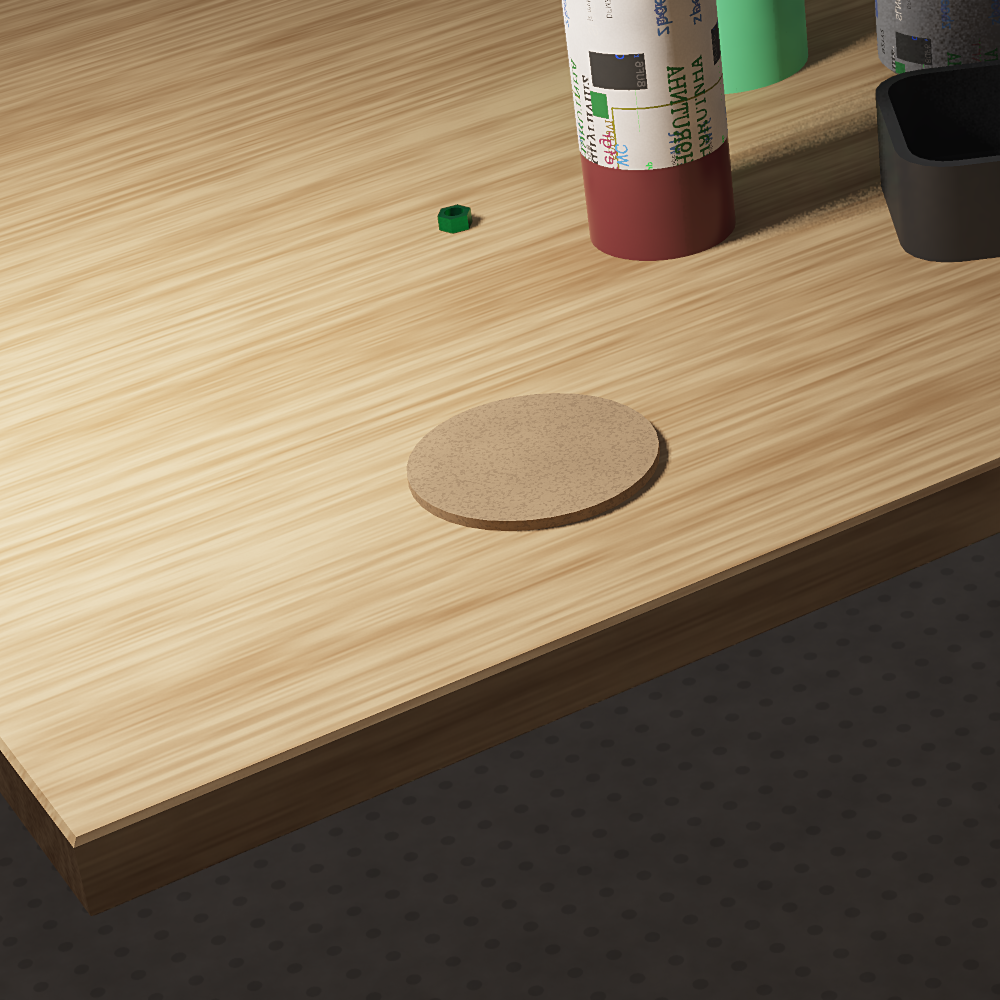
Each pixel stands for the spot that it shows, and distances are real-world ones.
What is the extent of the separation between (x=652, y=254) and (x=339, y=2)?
36.6 cm

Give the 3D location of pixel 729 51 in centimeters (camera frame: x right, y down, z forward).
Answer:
(10.2, -19.9, 128.4)

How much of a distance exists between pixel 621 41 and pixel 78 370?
9.77 inches

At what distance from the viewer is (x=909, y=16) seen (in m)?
1.25

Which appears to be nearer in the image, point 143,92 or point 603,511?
point 603,511

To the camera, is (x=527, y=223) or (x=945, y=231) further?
(x=527, y=223)

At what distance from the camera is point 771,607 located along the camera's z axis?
96.5 centimetres

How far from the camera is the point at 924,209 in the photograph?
1116 millimetres

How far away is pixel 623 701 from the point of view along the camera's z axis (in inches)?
101.06

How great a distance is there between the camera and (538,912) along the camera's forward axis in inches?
91.53

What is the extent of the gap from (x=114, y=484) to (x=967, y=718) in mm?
1541

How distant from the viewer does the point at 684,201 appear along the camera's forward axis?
3.757ft

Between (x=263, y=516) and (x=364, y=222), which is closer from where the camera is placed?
(x=263, y=516)

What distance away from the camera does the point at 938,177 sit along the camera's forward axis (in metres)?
1.11

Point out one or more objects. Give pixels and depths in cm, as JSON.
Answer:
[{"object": "nut", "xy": [454, 218], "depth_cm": 119.9}]

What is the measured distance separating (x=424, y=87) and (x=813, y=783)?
120.4 cm

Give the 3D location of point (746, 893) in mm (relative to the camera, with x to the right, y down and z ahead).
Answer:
(198, 315, 2313)

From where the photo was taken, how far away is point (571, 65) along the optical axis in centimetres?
113.8
